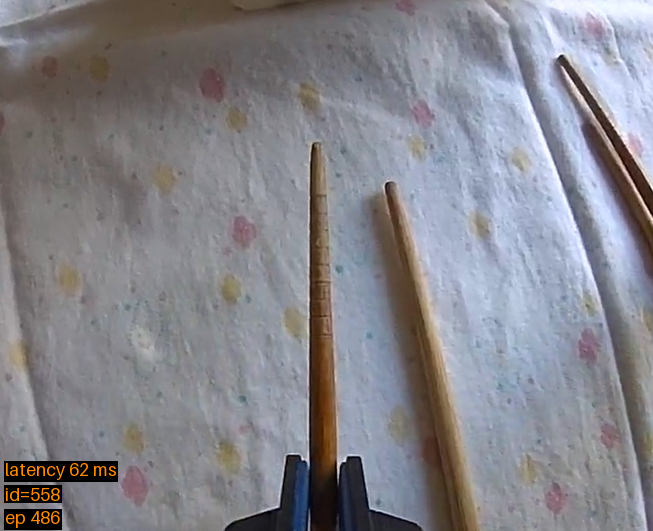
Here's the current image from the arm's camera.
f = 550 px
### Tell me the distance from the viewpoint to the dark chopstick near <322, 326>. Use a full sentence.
From the lens, the dark chopstick near <322, 326> is about 13.1 centimetres away.

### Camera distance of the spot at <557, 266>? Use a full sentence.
The spot at <557, 266> has a depth from the camera of 16.4 centimetres.

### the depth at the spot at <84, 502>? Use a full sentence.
Relative to the camera, the spot at <84, 502> sits at a depth of 13.8 centimetres.

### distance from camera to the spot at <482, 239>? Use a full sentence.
The z-distance from the camera to the spot at <482, 239> is 16.4 centimetres.

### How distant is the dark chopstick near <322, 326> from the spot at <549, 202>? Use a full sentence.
The vector from the spot at <549, 202> to the dark chopstick near <322, 326> has a length of 8.9 centimetres.

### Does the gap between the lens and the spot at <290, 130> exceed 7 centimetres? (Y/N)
Y

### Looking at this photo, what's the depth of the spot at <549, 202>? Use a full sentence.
The range from the camera to the spot at <549, 202> is 16.8 centimetres.

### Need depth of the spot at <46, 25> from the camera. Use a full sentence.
In this image, the depth of the spot at <46, 25> is roughly 16.8 centimetres.

